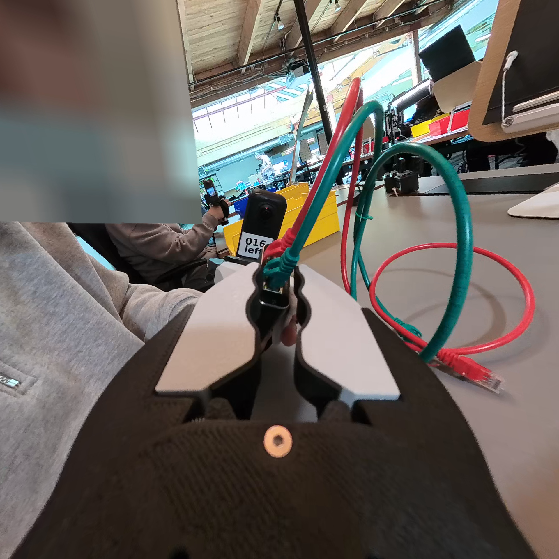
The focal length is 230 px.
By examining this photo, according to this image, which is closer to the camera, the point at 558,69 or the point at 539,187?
the point at 558,69

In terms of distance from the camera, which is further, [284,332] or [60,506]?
[284,332]

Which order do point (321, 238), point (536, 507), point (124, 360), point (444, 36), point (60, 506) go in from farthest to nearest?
point (444, 36) → point (321, 238) → point (124, 360) → point (536, 507) → point (60, 506)

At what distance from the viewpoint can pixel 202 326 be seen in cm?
8.5

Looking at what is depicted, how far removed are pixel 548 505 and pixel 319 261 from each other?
1.334 feet

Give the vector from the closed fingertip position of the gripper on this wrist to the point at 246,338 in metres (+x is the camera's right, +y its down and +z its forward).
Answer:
(-0.011, 0.027, -0.065)

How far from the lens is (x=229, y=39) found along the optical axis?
14.700ft

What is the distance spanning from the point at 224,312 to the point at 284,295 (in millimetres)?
61

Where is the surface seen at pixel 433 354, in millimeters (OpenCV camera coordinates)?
(81, 39, 123)

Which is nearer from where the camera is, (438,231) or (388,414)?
(388,414)

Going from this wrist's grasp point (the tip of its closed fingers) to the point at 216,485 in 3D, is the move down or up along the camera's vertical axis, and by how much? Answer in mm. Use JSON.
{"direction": "down", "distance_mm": 46}

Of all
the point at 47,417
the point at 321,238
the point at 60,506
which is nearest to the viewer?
the point at 60,506

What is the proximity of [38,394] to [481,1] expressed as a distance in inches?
351.02

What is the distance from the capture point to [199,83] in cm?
483.5

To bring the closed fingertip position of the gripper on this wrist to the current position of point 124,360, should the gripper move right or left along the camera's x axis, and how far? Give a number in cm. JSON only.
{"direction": "left", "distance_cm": 17.6}

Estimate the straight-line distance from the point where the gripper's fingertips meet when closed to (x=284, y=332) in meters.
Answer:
0.064

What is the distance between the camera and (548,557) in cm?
10.6

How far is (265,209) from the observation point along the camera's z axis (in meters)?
0.270

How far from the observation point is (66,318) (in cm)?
24.2

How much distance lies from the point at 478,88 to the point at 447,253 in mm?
263

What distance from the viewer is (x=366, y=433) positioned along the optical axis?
0.052 m

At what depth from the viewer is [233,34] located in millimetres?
4406

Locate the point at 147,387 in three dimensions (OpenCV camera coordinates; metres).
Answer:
(-0.036, 0.030, 0.064)

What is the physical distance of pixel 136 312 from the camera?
0.366 meters

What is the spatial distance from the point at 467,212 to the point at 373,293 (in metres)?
0.174

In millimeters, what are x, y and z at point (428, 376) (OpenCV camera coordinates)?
(44, 29, 69)
